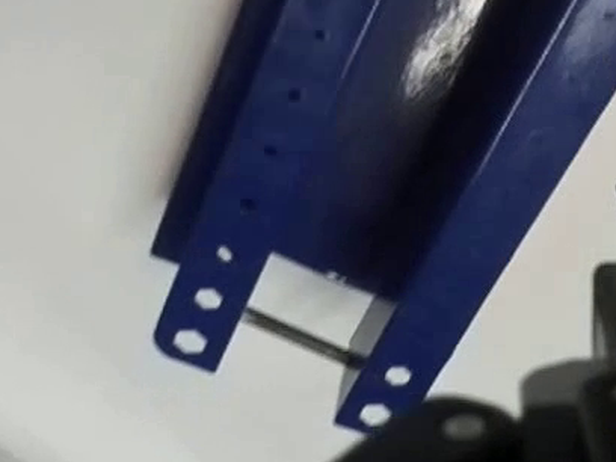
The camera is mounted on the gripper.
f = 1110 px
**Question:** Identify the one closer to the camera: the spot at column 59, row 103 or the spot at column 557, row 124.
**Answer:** spot at column 557, row 124

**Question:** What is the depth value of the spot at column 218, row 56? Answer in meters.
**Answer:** 0.420

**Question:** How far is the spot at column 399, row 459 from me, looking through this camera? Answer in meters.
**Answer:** 0.114

